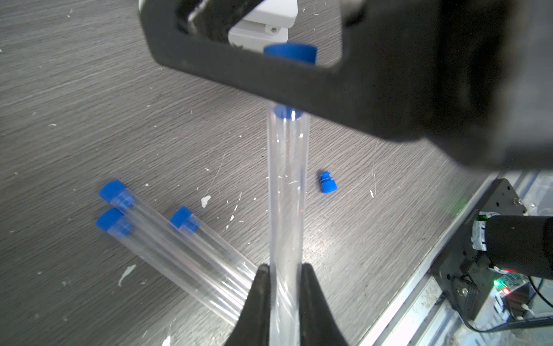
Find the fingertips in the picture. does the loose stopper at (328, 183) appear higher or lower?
Higher
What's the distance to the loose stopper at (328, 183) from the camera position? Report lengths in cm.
20.5 cm
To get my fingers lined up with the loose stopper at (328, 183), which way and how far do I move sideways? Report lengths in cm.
Right: 5.2 cm
